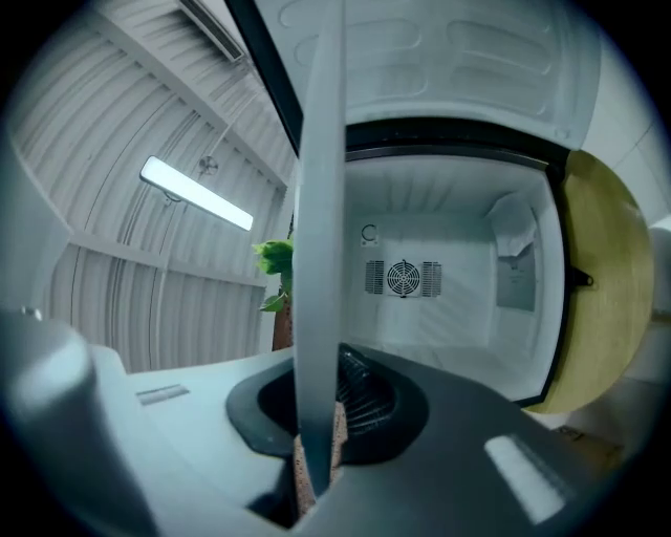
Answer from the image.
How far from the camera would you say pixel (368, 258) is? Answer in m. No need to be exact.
Depth: 0.24 m.

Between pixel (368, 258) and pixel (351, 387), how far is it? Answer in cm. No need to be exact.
Just about 18 cm.

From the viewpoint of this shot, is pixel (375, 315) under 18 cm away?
nope

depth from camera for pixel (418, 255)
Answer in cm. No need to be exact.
Maybe 22 cm.

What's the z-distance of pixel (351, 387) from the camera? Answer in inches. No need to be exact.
I'd say 3 in.

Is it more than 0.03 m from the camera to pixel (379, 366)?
yep

